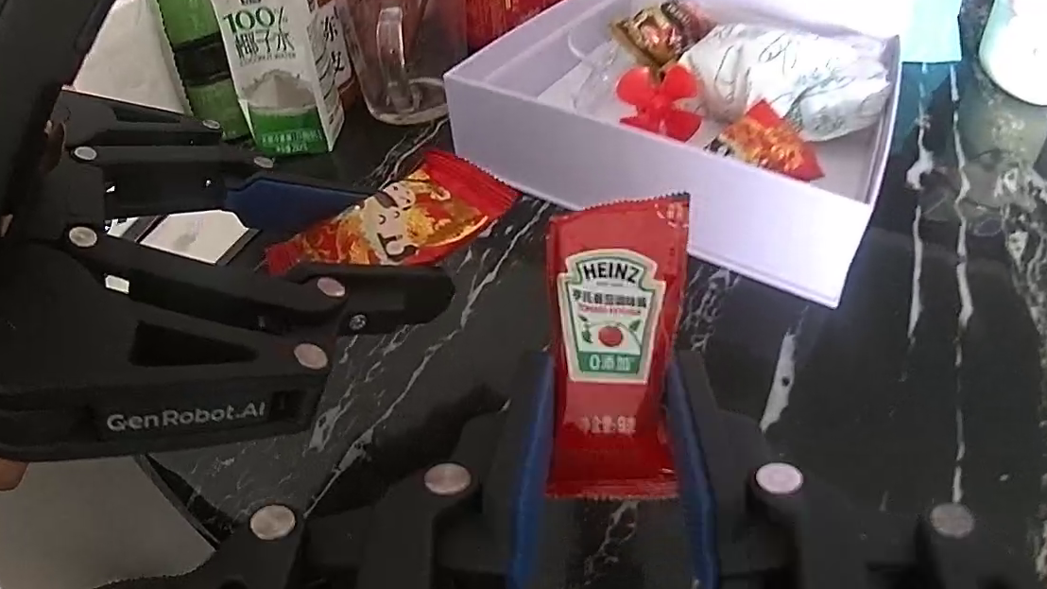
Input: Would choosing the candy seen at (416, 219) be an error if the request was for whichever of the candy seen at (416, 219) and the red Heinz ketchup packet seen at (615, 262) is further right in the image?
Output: yes
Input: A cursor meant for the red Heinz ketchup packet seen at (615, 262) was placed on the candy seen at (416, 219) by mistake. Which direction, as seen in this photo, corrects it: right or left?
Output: right
